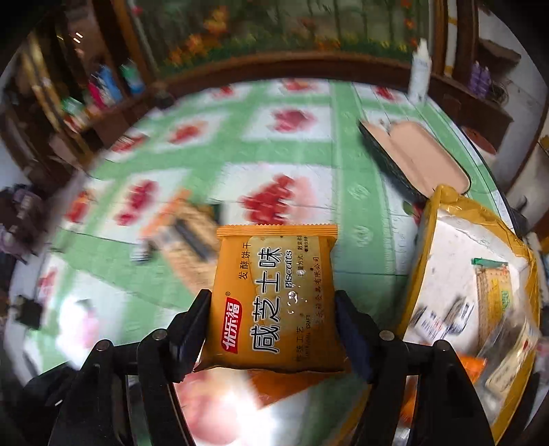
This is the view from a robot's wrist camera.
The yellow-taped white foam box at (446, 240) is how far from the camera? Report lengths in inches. 6.4 inches
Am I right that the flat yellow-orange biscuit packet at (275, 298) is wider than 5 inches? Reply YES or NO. NO
